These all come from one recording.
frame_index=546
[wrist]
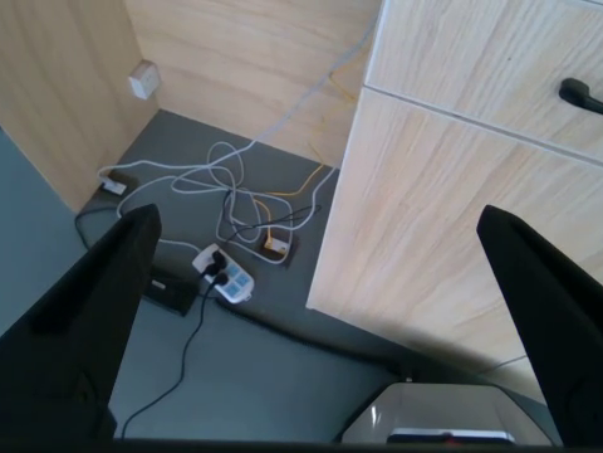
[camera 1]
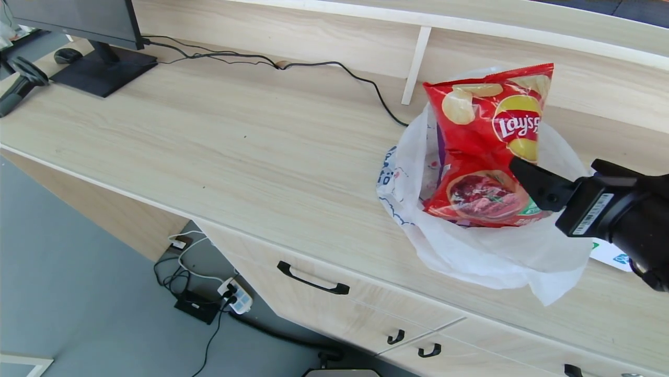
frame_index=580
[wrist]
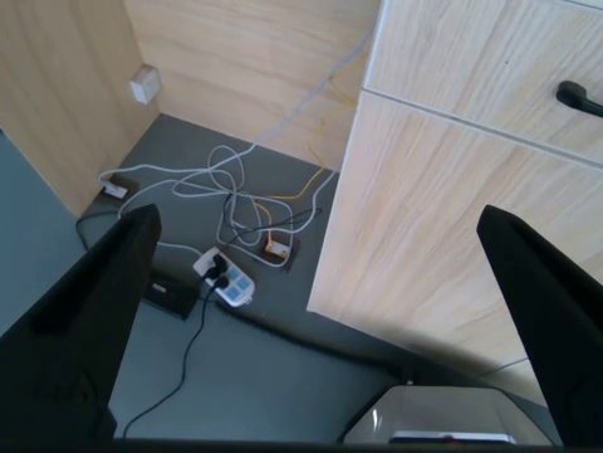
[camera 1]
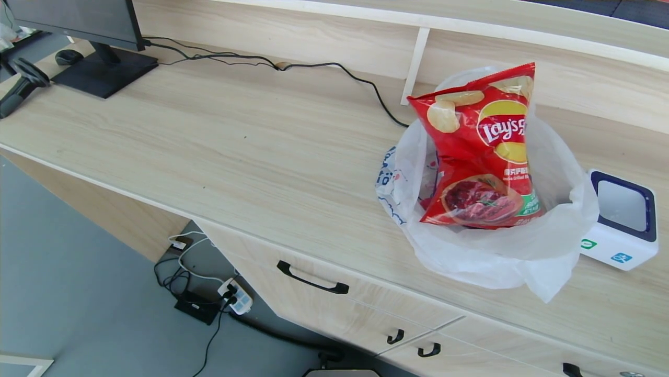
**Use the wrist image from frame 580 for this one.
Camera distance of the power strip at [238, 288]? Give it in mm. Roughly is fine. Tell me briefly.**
Roughly 1008 mm.

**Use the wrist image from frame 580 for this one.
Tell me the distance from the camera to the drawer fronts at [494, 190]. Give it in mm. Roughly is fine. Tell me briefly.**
Estimated at 467 mm.

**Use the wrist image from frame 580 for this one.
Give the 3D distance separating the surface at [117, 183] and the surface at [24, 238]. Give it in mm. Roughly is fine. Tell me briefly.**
About 267 mm, straight-line.

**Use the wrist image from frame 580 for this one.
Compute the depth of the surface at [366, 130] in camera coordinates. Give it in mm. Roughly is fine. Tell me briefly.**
I'd estimate 461 mm.

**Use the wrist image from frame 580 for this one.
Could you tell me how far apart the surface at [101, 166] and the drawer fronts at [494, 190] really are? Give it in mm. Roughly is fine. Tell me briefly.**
~972 mm

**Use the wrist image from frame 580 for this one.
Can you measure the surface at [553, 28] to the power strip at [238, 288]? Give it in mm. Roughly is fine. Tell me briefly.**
It comes to 826 mm.

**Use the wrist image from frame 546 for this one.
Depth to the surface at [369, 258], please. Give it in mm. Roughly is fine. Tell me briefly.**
Roughly 690 mm from the viewpoint.

